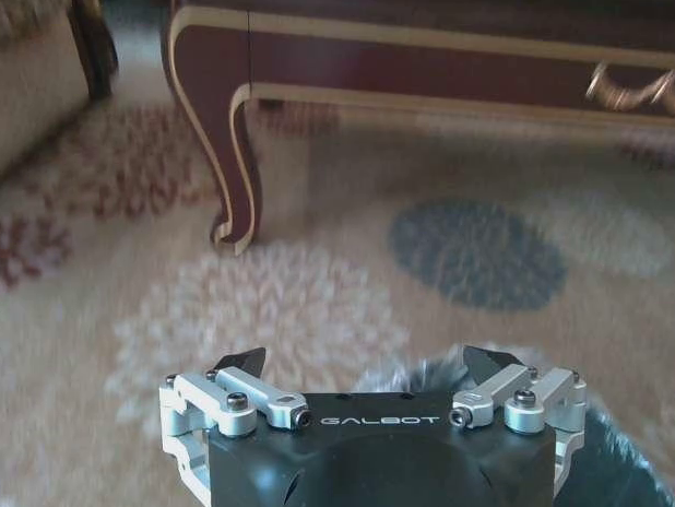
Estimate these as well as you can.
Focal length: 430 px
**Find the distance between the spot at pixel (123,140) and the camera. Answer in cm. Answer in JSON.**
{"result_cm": 112.4}

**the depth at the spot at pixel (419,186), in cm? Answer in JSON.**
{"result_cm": 107.5}

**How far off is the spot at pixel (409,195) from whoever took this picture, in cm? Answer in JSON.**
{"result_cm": 103.9}

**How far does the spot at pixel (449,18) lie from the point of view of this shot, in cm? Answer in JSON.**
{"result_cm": 56.6}

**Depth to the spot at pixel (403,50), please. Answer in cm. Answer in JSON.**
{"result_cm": 59.4}

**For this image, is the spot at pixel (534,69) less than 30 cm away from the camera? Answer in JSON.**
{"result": false}

